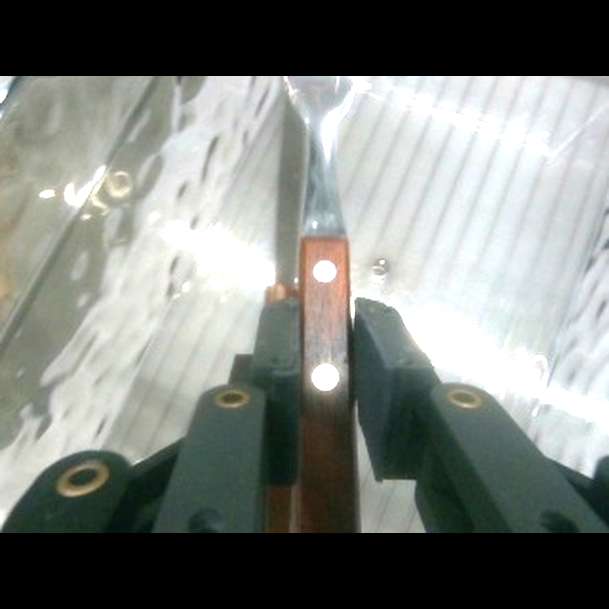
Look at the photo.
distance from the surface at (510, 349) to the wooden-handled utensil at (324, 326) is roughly 4.3 inches
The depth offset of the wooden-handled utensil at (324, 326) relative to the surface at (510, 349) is -3.0 inches.
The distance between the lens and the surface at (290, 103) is 7.5 inches.
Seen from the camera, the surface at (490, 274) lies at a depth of 6.8 inches.
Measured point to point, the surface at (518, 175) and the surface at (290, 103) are 4.2 inches apart.
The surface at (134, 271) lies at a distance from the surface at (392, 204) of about 4.6 inches.
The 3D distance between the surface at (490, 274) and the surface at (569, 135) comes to 2.9 inches.
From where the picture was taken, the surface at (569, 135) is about 7.2 inches away.
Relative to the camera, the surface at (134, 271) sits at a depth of 7.0 inches.
